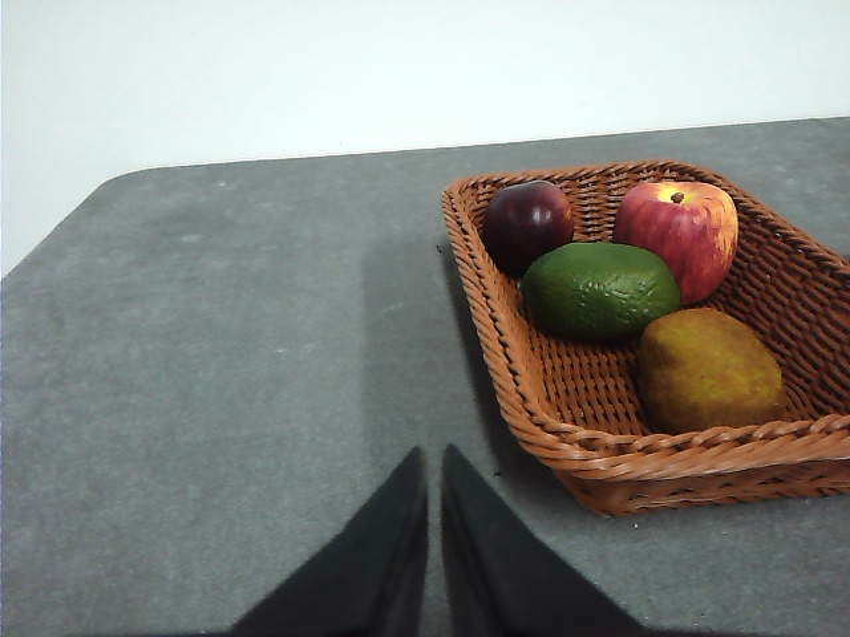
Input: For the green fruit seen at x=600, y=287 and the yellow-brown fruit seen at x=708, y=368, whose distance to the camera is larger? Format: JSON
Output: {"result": "green fruit"}
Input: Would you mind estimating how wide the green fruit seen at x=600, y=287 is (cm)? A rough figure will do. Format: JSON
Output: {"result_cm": 6}
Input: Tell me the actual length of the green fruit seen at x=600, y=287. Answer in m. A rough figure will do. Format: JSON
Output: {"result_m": 0.08}
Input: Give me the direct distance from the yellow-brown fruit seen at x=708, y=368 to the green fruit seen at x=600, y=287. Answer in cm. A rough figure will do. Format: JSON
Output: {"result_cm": 8}
